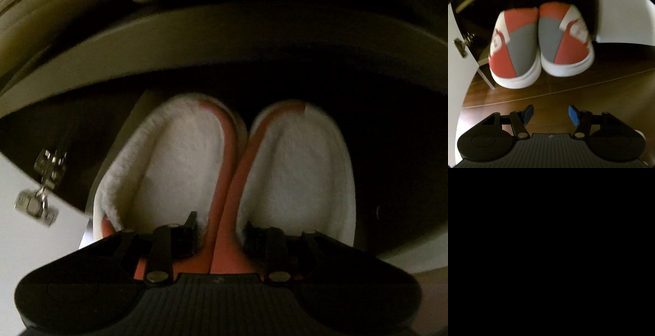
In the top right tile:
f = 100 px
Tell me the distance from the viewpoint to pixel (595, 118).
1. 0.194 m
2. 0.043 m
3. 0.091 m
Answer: 3.
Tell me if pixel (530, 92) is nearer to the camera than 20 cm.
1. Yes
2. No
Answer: 2.
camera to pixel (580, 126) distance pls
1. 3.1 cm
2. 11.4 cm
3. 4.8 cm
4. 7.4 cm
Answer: 4.
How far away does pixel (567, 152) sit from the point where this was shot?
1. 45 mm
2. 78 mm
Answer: 1.
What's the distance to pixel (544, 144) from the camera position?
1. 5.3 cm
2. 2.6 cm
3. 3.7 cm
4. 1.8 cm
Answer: 1.
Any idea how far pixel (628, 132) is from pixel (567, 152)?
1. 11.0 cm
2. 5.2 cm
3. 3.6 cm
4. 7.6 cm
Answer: 2.
